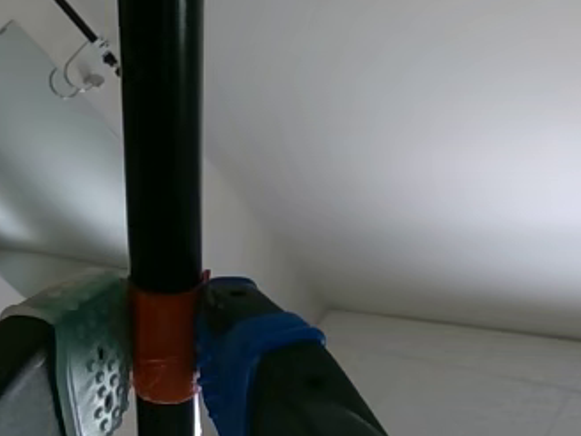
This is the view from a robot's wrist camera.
Which is farther away in this picture, the spot at (263, 227) or the spot at (424, 406)?
The spot at (263, 227)
What's the range from the camera to the spot at (112, 162)?
241 cm
Checking: how far is the spot at (424, 406) from the spot at (440, 77)?
109 cm
